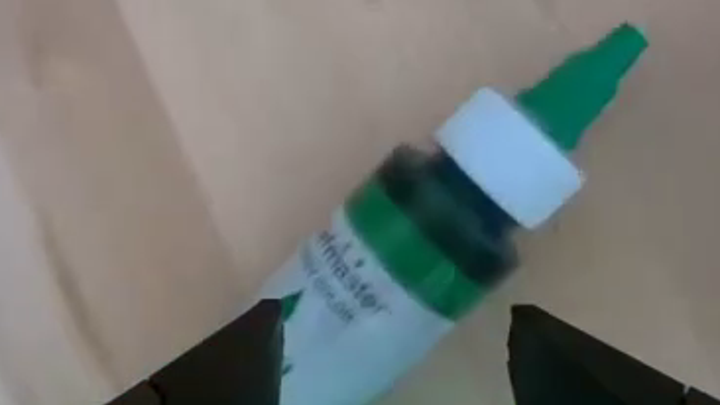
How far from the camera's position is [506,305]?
0.480ft

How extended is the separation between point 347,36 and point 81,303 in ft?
0.33

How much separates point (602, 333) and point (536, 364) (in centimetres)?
5.7

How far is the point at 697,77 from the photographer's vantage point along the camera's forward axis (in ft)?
0.43

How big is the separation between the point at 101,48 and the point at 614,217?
0.426 ft

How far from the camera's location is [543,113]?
0.12m

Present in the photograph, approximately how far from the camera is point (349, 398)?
12.2 centimetres

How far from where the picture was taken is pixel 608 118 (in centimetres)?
13.7

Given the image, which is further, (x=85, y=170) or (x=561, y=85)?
(x=85, y=170)

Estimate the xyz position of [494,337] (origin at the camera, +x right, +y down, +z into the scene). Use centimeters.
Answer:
(3.1, 3.1, 14.7)

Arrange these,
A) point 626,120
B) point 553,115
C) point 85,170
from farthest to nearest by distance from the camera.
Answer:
1. point 85,170
2. point 626,120
3. point 553,115

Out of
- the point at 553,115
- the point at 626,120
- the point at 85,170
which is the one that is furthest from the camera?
the point at 85,170

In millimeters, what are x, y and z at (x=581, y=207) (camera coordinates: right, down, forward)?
(48, 1, 140)

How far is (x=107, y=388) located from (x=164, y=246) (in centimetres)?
4.6

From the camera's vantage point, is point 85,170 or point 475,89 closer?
point 475,89

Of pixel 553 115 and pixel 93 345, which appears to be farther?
pixel 93 345

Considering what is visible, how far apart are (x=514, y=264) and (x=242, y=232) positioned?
0.07m

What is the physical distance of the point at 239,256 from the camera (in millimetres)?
159

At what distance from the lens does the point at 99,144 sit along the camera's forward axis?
16.4 centimetres

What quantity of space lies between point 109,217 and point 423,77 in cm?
8.9

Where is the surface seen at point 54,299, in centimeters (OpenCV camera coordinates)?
(-8.5, 2.7, 17.3)

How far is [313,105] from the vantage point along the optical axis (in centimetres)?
15.0

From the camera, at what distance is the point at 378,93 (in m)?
0.15
